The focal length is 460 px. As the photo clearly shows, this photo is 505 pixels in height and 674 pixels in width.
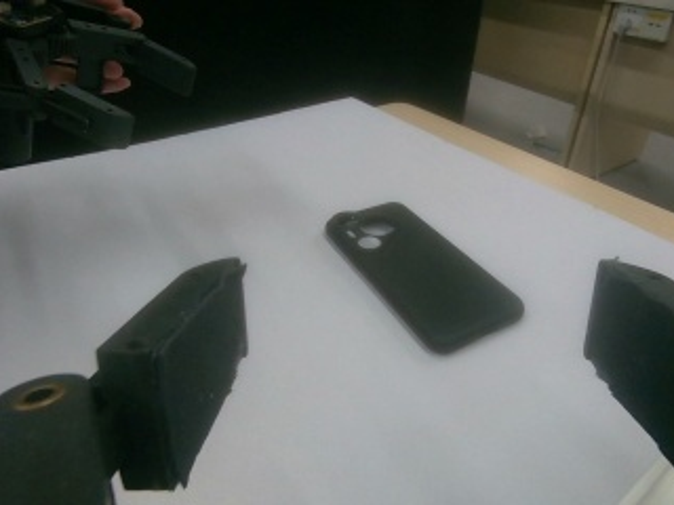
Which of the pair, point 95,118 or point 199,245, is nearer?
point 95,118

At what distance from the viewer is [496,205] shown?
1.387 ft

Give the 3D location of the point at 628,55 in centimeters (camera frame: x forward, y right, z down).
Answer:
(141.2, 95.3, -64.4)

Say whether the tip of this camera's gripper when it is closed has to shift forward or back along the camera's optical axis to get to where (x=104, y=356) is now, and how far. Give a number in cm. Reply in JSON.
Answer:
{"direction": "back", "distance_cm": 4.8}

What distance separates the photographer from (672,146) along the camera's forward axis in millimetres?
2046

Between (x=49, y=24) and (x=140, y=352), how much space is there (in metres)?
0.322

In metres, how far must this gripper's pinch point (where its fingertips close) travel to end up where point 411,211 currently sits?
0.295

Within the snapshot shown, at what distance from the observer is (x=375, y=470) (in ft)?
0.716

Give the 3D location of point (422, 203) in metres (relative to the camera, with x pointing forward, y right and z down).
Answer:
(0.428, 0.081, -0.047)

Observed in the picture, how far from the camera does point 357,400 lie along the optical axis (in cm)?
25.1

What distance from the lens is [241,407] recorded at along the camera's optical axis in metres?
0.252

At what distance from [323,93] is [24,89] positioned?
1340 millimetres

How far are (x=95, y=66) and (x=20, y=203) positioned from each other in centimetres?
18.9

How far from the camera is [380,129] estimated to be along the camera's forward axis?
0.575m

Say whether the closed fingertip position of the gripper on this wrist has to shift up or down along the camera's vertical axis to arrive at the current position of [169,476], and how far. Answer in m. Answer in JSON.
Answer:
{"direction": "down", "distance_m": 0.025}

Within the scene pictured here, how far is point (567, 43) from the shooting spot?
1561mm

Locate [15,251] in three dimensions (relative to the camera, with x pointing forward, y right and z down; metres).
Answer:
(0.380, -0.251, -0.001)

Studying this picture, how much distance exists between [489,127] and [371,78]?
3.121 ft

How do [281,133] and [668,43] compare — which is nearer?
[281,133]

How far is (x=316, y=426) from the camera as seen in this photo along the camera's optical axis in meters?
0.240

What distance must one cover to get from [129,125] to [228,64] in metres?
1.134

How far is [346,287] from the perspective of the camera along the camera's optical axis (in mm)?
331

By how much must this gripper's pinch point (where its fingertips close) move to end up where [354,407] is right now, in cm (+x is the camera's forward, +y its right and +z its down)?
(13.7, -0.8, 7.7)

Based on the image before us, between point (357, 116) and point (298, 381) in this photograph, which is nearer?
point (298, 381)

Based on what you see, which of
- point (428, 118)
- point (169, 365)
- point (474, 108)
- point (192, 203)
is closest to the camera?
point (169, 365)

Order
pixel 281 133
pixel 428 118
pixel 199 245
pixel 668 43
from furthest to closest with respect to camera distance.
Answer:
pixel 668 43, pixel 428 118, pixel 281 133, pixel 199 245

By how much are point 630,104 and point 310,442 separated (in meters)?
1.708
